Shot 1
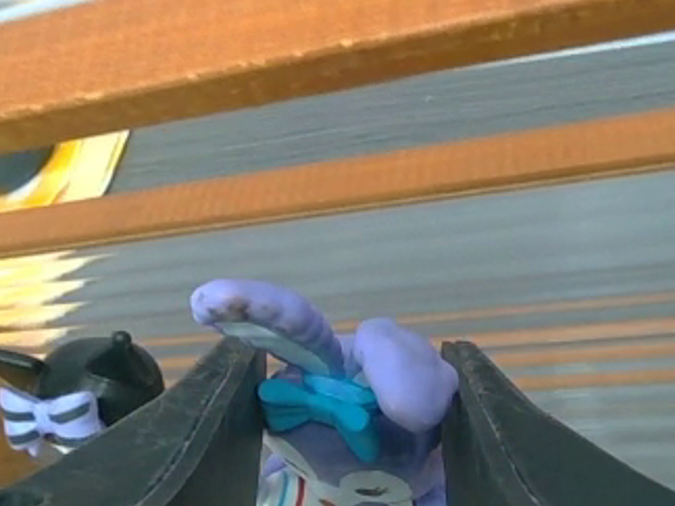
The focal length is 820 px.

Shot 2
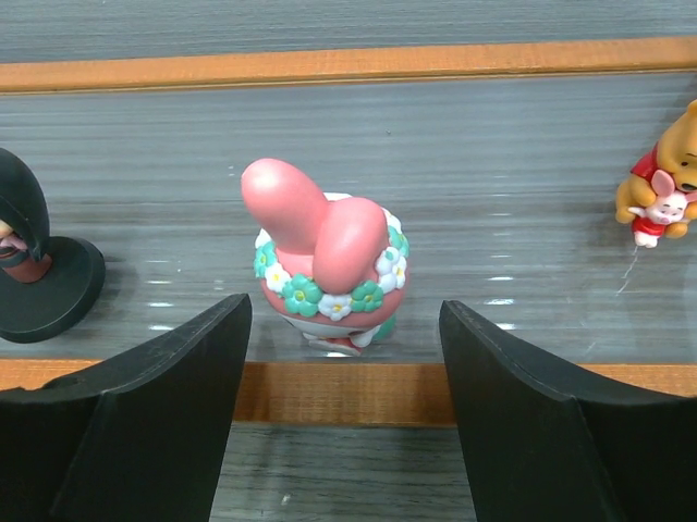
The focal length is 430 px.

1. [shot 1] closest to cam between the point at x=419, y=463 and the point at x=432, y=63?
It's the point at x=432, y=63.
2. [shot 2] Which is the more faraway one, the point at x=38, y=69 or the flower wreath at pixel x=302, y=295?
The point at x=38, y=69, I'd say.
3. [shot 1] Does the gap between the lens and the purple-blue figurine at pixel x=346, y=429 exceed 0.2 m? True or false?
false
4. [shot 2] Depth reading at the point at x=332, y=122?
About 0.222 m.
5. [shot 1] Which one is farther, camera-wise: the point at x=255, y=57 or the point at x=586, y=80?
My answer is the point at x=586, y=80.
